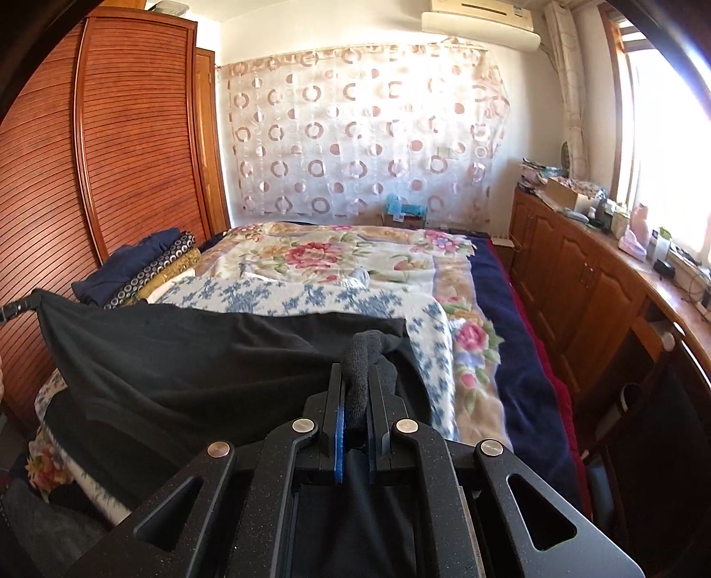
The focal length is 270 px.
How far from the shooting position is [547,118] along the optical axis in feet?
4.310

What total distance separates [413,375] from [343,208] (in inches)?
77.72

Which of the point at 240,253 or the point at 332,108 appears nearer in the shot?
the point at 240,253

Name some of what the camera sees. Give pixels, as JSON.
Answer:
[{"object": "knit cuff", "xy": [362, 356]}, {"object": "sweater", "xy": [200, 360]}, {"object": "wooden wardrobe", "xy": [111, 156]}]

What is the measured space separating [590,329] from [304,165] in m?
2.109

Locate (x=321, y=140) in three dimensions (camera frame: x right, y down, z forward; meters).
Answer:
(-0.236, -1.228, 1.791)

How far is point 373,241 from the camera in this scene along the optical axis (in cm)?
134.9

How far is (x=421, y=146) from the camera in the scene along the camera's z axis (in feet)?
5.588

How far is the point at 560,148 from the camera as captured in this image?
1.408 m

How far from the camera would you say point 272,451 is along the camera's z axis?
0.206 ft

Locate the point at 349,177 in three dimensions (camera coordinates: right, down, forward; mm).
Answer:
(-30, -965, 1931)

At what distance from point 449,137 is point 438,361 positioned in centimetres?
188.9

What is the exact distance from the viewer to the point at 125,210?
78.6 centimetres

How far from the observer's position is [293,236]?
55.94 inches

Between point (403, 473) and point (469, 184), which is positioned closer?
point (403, 473)

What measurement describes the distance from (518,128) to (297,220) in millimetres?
1897

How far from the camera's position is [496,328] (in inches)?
30.57

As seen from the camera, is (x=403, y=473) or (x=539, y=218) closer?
(x=403, y=473)
